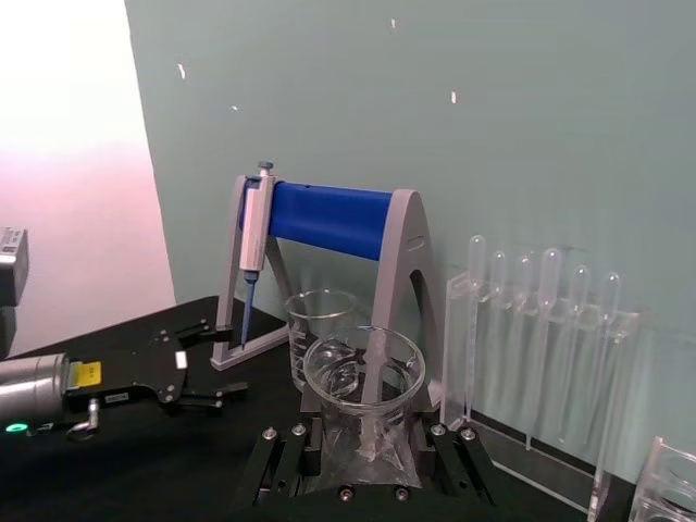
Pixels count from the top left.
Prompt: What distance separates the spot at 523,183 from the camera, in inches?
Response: approx. 16.1in

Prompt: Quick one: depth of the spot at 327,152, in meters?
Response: approx. 0.590m

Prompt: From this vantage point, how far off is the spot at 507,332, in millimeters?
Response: approx. 456mm

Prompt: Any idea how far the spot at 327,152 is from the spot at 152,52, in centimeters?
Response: approx. 55.6cm

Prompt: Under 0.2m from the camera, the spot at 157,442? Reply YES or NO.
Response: NO

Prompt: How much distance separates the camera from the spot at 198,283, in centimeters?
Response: approx. 101.2cm

